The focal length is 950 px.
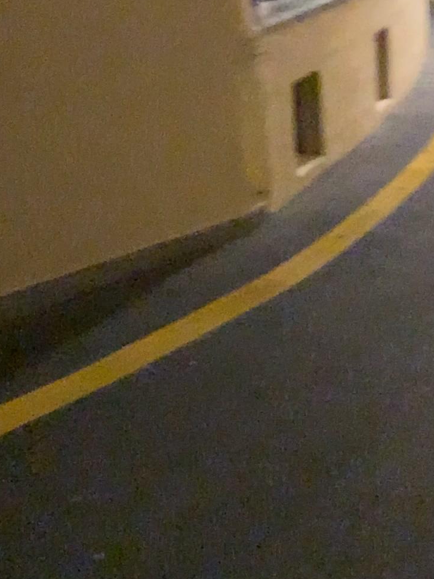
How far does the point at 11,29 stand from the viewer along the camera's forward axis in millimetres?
3355

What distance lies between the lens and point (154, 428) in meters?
2.78

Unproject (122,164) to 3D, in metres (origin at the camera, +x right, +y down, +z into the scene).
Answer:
(-0.39, -0.51, 3.87)

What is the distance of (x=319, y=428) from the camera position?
2.72 metres

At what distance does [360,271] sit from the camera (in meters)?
3.68

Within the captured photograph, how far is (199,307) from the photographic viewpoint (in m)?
3.50

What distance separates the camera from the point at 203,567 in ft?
7.34

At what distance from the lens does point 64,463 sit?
8.67 ft

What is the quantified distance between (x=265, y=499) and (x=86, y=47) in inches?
77.1

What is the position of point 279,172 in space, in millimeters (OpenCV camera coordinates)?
(314, -580, 4723)

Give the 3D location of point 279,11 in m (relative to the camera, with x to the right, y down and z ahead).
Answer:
(0.33, -1.44, 4.81)

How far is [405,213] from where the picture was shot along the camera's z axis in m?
4.22

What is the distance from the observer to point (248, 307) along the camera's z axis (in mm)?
3468
